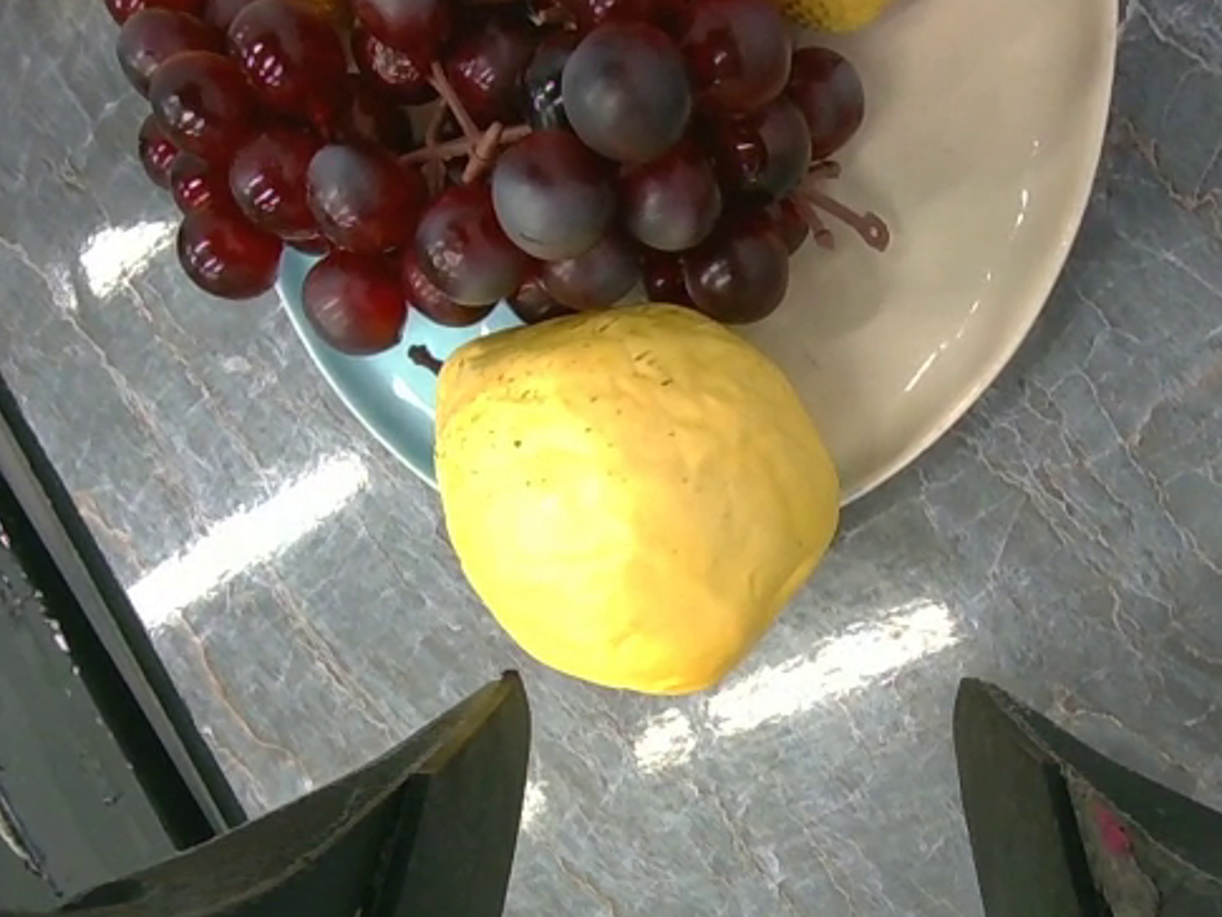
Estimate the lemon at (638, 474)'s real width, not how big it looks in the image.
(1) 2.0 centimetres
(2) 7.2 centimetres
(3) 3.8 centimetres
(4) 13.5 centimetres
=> 2
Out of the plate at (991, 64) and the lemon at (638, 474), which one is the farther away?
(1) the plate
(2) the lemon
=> 1
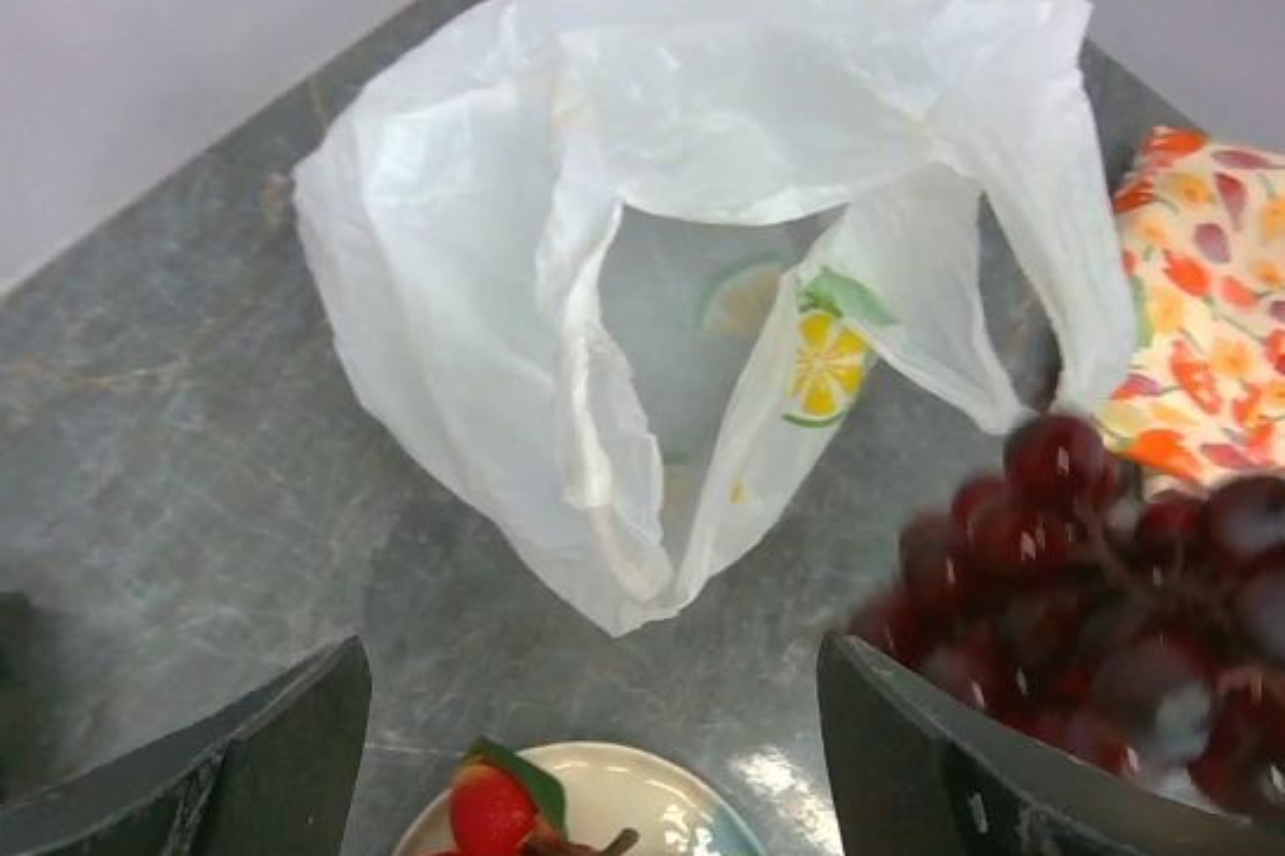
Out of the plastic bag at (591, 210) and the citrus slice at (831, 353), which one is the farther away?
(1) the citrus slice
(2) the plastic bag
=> 1
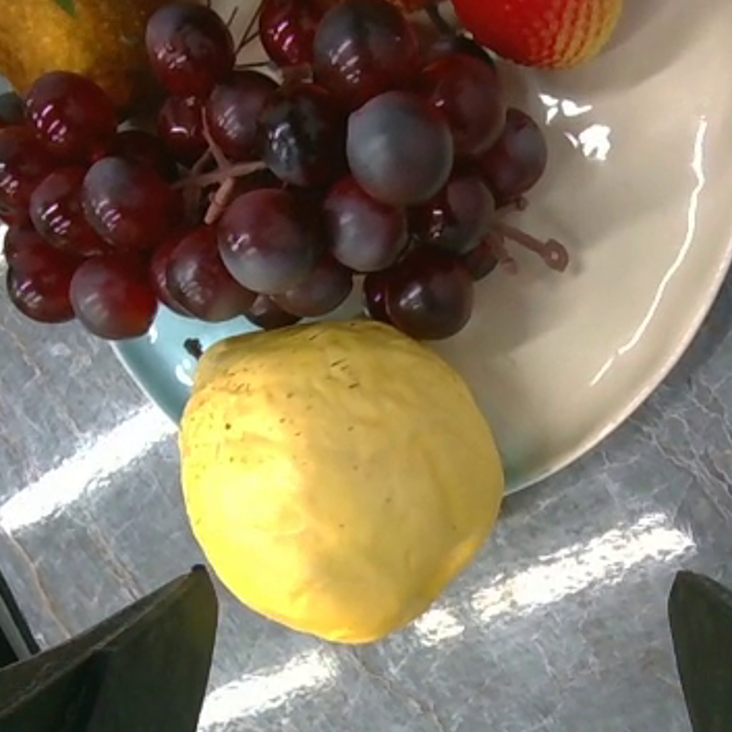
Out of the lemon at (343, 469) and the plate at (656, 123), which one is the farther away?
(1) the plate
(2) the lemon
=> 1
